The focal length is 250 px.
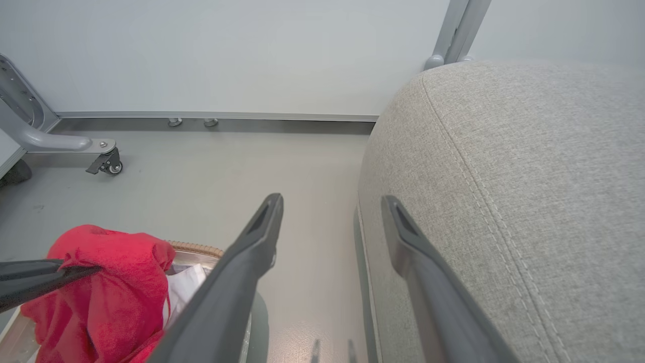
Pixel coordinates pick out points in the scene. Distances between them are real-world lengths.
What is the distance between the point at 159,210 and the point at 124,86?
0.317 metres

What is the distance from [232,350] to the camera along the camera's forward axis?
62 millimetres

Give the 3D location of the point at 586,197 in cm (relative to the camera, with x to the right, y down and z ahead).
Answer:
(16.5, 1.0, 14.6)

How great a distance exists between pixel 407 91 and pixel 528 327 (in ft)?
0.815

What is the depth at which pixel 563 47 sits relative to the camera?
51.1 cm

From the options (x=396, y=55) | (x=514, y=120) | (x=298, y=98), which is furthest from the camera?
(x=298, y=98)

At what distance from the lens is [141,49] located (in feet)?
1.675

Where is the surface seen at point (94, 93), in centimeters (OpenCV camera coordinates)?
(-56.0, -21.9, 58.5)

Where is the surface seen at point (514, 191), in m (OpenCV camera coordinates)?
(0.130, 0.007, 0.163)

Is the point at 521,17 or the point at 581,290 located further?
the point at 521,17

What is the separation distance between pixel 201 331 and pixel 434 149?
21.7 cm

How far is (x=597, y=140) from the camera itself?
0.171 metres

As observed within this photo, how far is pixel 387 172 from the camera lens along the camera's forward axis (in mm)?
275

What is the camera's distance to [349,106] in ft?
2.073

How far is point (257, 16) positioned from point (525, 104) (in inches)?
18.73

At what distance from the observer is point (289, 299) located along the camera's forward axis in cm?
43.0

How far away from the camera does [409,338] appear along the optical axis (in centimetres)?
20.1

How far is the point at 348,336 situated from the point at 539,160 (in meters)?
0.366

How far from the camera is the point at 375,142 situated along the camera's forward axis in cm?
32.5

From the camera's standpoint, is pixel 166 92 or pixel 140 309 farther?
pixel 166 92

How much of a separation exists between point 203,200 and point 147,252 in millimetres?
325

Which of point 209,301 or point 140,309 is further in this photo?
point 140,309

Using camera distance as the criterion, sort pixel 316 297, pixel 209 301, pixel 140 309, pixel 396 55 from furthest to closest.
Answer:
pixel 396 55 → pixel 316 297 → pixel 140 309 → pixel 209 301
